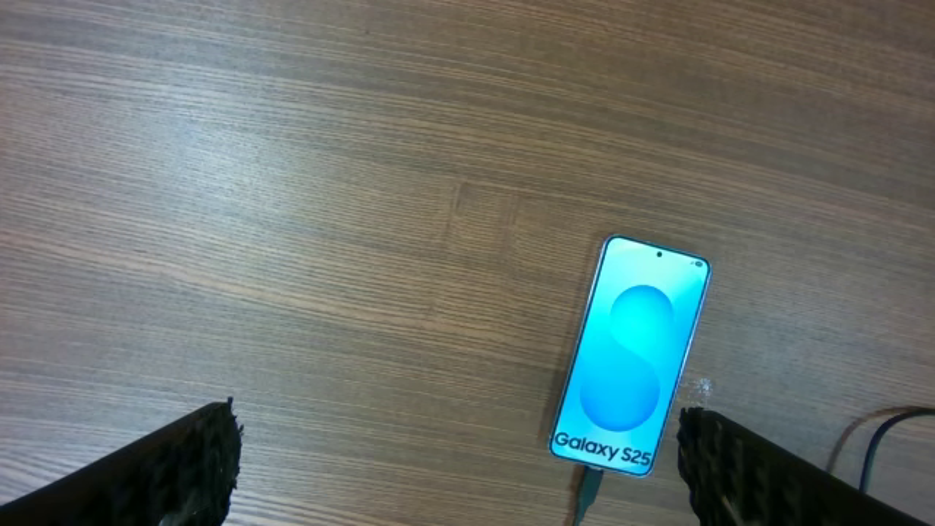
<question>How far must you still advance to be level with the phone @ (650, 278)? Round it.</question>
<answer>19 centimetres along the approach axis.</answer>
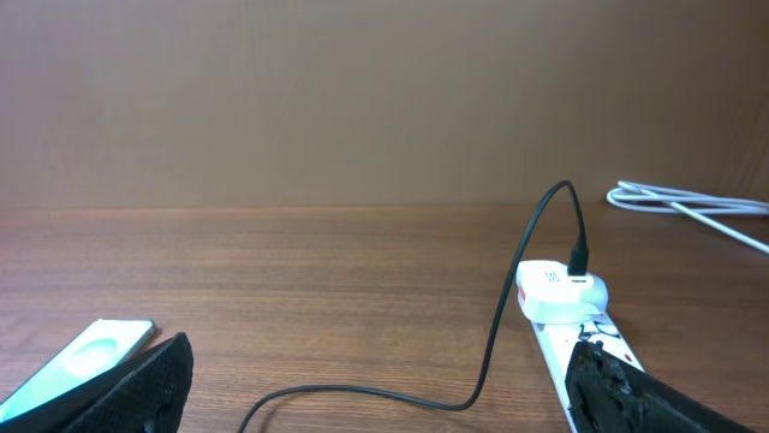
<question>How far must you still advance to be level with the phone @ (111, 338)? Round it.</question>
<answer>21 centimetres along the approach axis.</answer>
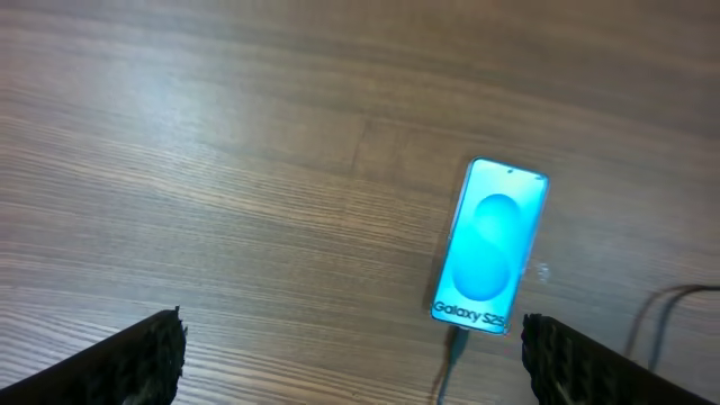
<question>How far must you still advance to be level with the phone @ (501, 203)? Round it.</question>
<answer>21 centimetres along the approach axis.</answer>
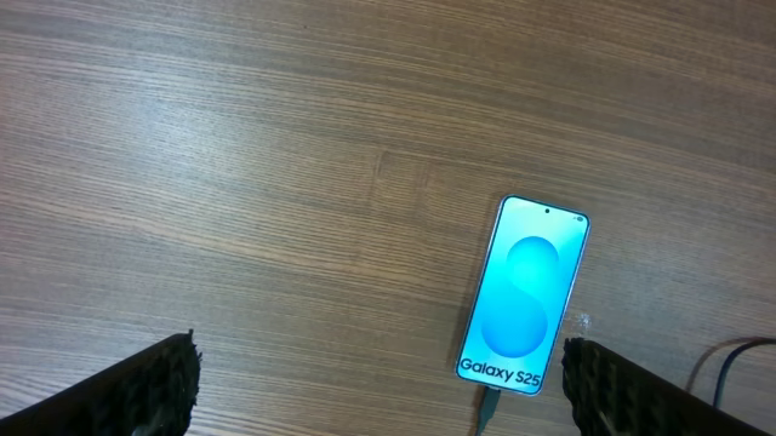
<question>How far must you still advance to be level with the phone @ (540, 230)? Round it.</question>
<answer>19 centimetres along the approach axis.</answer>
